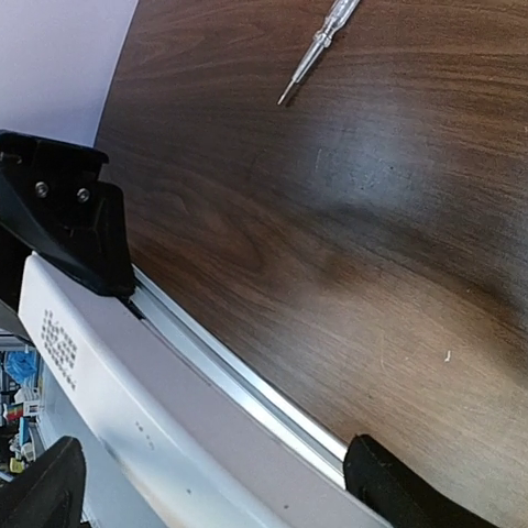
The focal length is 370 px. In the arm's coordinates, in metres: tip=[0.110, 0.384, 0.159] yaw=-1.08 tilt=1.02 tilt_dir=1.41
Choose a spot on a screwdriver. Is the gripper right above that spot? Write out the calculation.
Screwdriver: at (319, 44)
Where the gripper would land: (215, 461)
Gap right in the image ≈ -0.041 m, ignoring height (the point only appears right of the landing spot because of the viewpoint)
Gap up in the image ≈ 0.233 m
Image right, in the arm's axes = (cos(yaw), sin(yaw)) = (cos(-1.08), sin(-1.08)) = (0.471, -0.882)
Image up, in the arm's axes = (-sin(yaw), cos(yaw)) = (0.882, 0.471)
Move = gap right * image right + gap up * image up = -0.041 * (0.471, -0.882) + 0.233 * (0.882, 0.471) = (0.186, 0.146) m
Target = tip + move = (0.110, 0.384) + (0.186, 0.146) = (0.296, 0.530) m
Distance to move = sqrt(0.186^2 + 0.146^2) = 0.236 m
Lined up (within 0.02 m)? 0.236 >= 0.02, so no
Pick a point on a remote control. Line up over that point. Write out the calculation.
Remote control: at (182, 429)
Where the gripper would land: (215, 461)
Gap right in the image ≈ 0.015 m, ignoring height (the point only appears left of the landing spot because of the viewpoint)
Gap up in the image ≈ 0.017 m
Image right, in the arm's axes = (cos(yaw), sin(yaw)) = (cos(-1.08), sin(-1.08)) = (0.471, -0.882)
Image up, in the arm's axes = (-sin(yaw), cos(yaw)) = (0.882, 0.471)
Move = gap right * image right + gap up * image up = 0.015 * (0.471, -0.882) + 0.017 * (0.882, 0.471) = (0.022, -0.005) m
Target = tip + move = (0.110, 0.384) + (0.022, -0.005) = (0.132, 0.379) m
Distance to move = sqrt(0.022^2 + (-0.005)^2) = 0.023 m
Lined up to begin with (within 0.02 m)? 0.023 >= 0.02, so no
